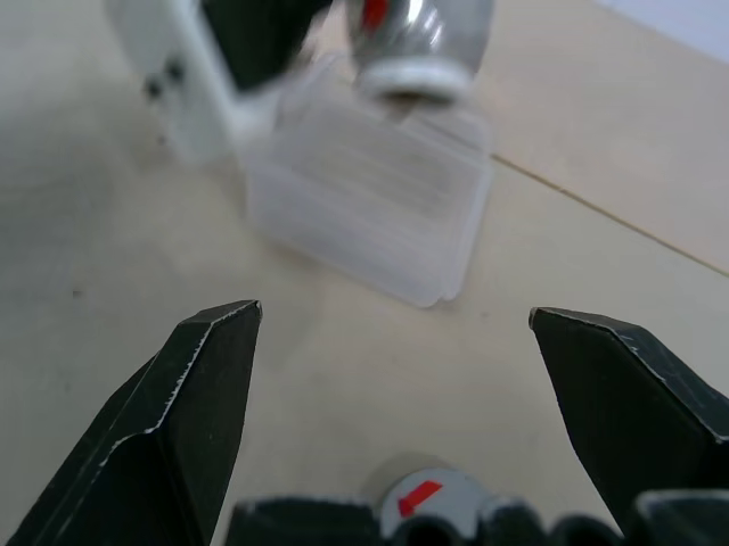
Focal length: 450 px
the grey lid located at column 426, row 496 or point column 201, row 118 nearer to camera Closer: point column 201, row 118
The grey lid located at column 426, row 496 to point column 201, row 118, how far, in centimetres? Roughly 14 cm in a straight line.
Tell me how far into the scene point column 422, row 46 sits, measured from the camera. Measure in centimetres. Close to 15 cm.
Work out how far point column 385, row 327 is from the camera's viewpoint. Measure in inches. 8 in.
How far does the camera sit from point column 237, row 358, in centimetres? 9 cm, roughly.
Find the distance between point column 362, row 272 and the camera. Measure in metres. 0.21 m.
